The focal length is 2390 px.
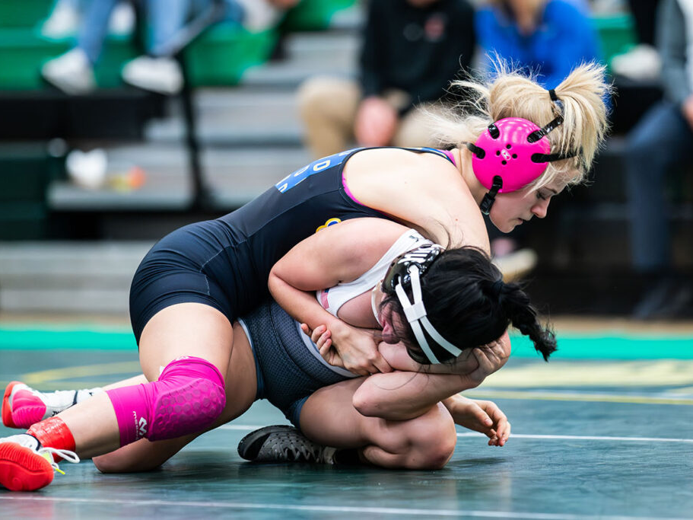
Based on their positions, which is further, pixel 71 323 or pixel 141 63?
pixel 141 63

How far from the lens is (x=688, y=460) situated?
4.91 m

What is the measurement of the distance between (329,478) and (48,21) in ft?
42.3

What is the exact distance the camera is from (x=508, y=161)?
5140 mm

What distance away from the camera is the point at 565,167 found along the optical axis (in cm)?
524

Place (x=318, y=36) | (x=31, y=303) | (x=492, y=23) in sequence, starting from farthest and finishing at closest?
(x=318, y=36), (x=31, y=303), (x=492, y=23)

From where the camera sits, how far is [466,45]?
11984mm

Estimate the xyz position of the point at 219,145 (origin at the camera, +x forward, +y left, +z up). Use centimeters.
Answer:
(1537, 82, 73)

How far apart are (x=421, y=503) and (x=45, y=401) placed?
4.93 ft

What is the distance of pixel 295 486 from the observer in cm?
450

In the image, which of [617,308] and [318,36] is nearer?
[617,308]

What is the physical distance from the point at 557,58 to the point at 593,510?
7621mm

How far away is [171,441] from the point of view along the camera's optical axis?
4977 mm

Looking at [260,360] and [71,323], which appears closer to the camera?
[260,360]

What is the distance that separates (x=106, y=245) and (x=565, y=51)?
3.45 metres

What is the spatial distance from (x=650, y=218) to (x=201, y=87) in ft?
18.4

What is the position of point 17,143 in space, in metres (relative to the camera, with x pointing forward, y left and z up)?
(15.30, 2.11, 0.75)

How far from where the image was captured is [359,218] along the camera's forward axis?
5055mm

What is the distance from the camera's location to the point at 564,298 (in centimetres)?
1244

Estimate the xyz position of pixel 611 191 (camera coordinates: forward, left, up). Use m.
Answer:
(12.43, -1.38, 0.36)

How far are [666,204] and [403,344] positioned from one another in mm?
6947

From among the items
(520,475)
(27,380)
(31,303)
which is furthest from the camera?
(31,303)

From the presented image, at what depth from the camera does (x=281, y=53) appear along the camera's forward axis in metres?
16.7
